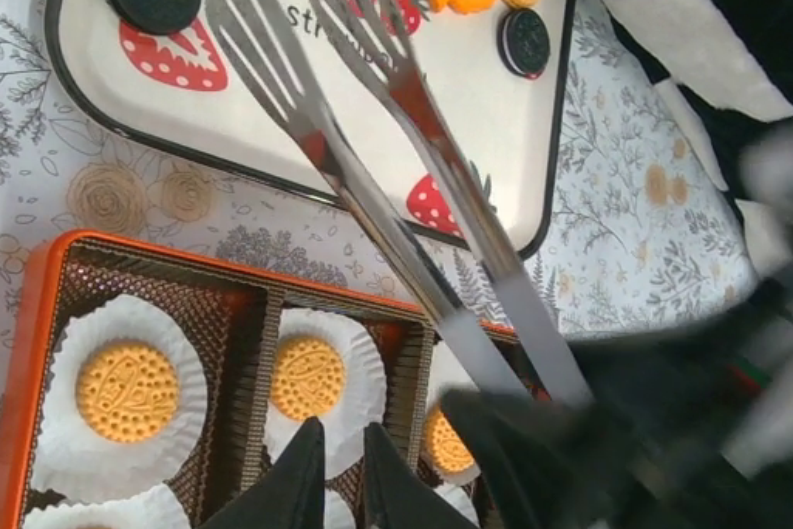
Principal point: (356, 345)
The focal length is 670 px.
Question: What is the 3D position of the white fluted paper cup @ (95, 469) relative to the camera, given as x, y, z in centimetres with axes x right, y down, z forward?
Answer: [-12.3, 5.8, 31.1]

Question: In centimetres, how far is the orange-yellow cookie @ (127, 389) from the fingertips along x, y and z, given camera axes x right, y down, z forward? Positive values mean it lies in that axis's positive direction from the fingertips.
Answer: [-10.8, 0.2, 17.2]

